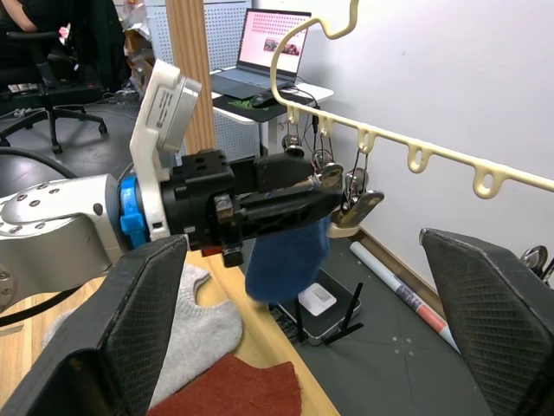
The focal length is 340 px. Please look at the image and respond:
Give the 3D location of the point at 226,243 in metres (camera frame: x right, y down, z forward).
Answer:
(-0.029, 0.021, 0.193)

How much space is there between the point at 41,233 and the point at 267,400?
0.240 m

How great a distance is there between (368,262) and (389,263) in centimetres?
7.9

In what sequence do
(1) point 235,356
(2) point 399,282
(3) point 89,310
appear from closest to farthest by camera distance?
1. (3) point 89,310
2. (1) point 235,356
3. (2) point 399,282

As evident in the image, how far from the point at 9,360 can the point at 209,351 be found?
205 millimetres

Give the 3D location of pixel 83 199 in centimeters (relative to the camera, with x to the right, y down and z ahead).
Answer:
(-10.5, -0.3, 18.0)

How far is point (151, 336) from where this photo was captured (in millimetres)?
75

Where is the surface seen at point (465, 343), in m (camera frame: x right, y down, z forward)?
(0.046, 0.034, 0.082)

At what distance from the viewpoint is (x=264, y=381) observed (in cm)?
31.7

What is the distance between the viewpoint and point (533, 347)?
0.061 m

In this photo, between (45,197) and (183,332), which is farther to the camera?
(183,332)

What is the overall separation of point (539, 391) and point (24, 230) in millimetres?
203

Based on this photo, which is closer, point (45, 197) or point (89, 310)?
point (89, 310)

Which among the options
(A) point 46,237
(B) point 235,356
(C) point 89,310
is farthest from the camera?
(B) point 235,356

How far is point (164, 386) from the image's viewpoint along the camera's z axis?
0.311 m

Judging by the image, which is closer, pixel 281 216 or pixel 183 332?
pixel 281 216

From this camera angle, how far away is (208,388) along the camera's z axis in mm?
310

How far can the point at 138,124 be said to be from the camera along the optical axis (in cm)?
17.3

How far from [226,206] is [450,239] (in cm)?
11.7

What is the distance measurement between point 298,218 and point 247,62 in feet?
4.056

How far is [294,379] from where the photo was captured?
0.312 meters

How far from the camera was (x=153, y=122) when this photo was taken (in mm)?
173

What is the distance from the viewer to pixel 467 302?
8.1 cm
